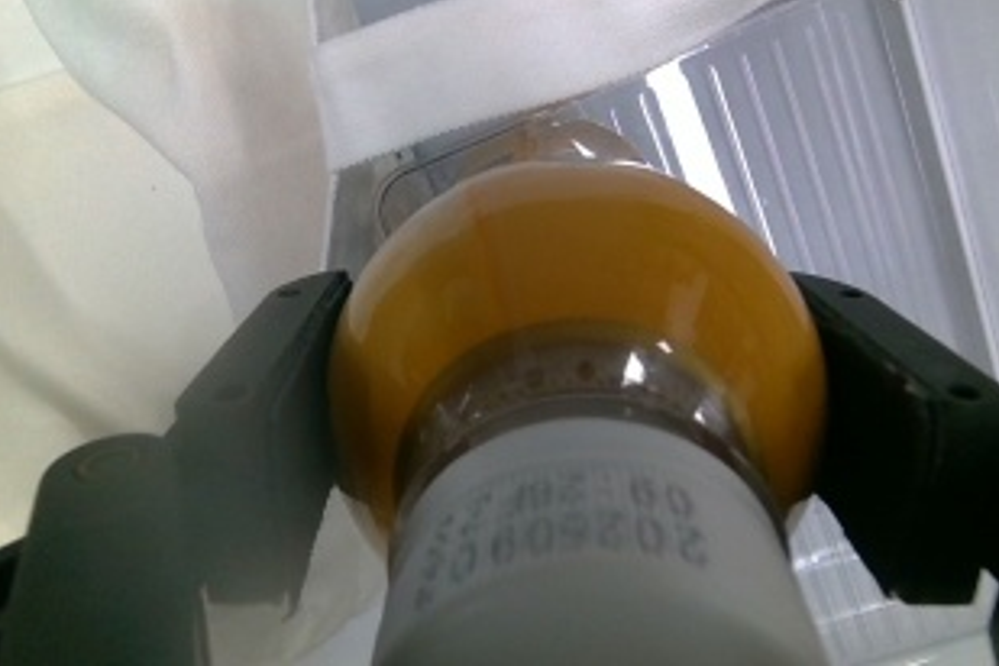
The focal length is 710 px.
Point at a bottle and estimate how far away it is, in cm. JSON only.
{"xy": [580, 366], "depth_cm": 6.9}
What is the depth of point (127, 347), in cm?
24.7
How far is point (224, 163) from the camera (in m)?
0.156
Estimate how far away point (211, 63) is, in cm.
15.4
